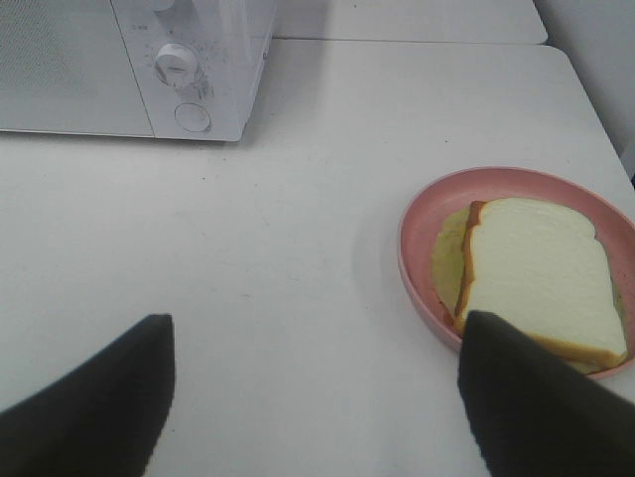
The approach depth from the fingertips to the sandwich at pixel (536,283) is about 21.7 centimetres.
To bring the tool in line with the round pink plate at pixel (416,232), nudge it right.
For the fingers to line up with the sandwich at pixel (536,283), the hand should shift 16.4 centimetres right.
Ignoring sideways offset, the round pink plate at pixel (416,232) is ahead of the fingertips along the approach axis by 30.1 centimetres.
